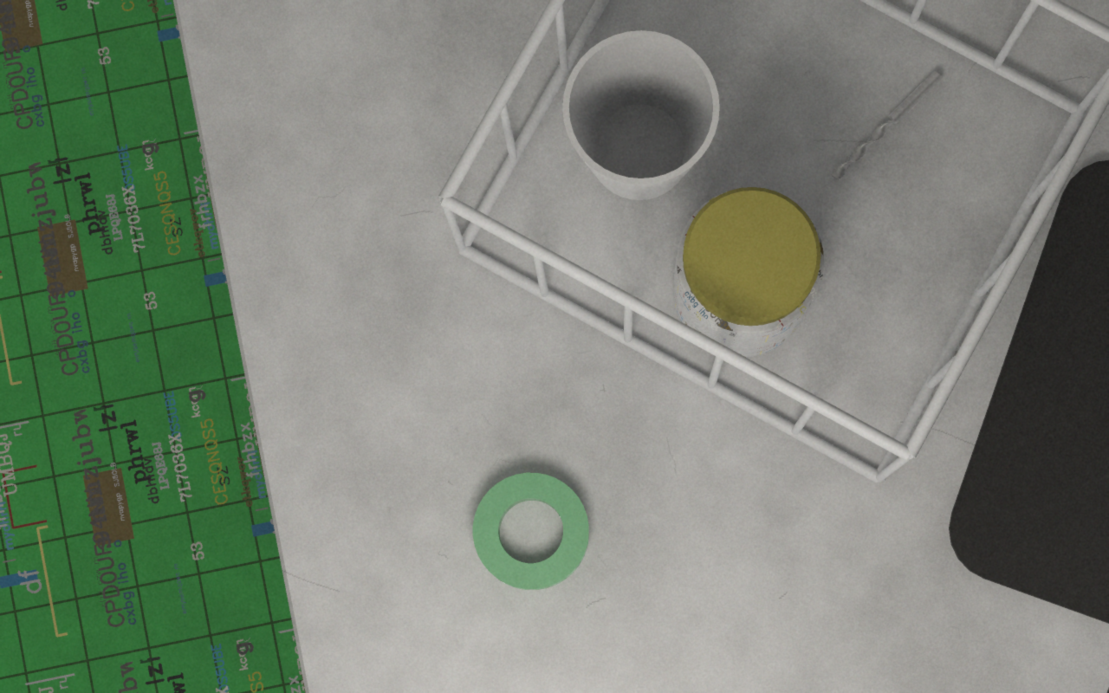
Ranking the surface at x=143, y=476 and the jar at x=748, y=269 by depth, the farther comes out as the surface at x=143, y=476.
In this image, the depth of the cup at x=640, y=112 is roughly 142 centimeters.
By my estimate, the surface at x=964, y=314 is 141 centimeters from the camera.
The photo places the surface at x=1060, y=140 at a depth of 141 centimeters.
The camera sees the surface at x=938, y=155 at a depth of 142 centimeters.
